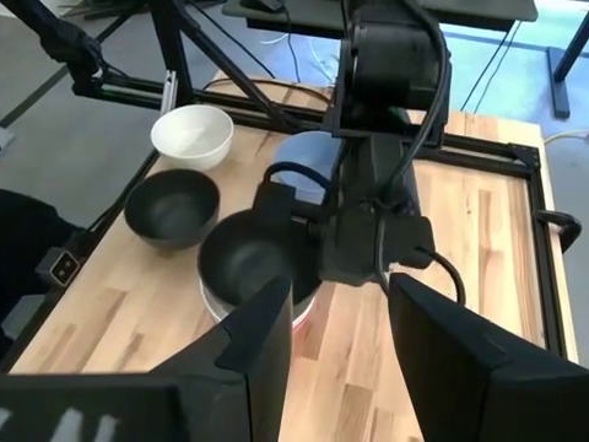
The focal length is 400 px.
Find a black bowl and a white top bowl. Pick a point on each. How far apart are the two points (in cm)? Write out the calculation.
Black bowl: at (171, 213), depth ~ 68.6 cm
White top bowl: at (193, 130), depth ~ 79.9 cm
Gap across the image ~ 16.7 cm
Depth gap = 79.9 - 68.6 = 11.3 cm
Total distance = sqrt(gap across the image**2 + depth gap**2) = sqrt(16.7**2 + 11.3**2) = 20.2 cm
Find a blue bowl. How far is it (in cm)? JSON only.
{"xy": [309, 147], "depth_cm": 76.3}
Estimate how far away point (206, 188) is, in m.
0.677
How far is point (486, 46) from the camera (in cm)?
287.7
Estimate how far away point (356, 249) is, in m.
0.304
